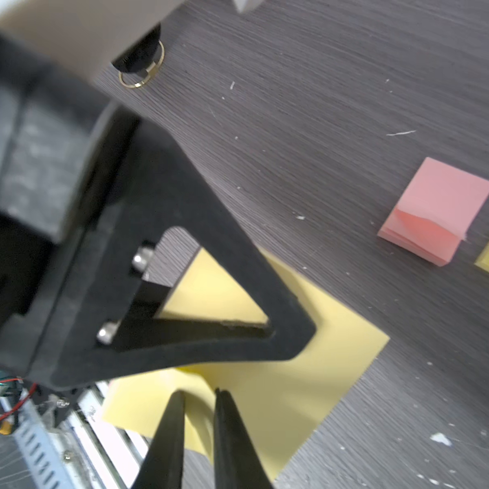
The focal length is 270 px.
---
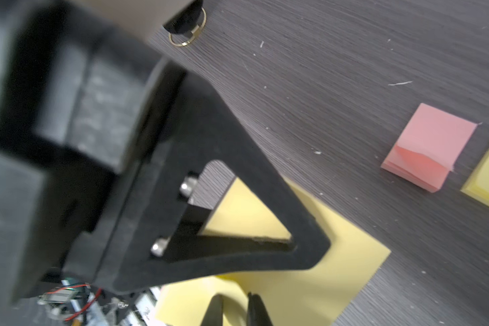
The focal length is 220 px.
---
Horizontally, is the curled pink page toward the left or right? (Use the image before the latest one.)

right

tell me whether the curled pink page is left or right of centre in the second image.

right

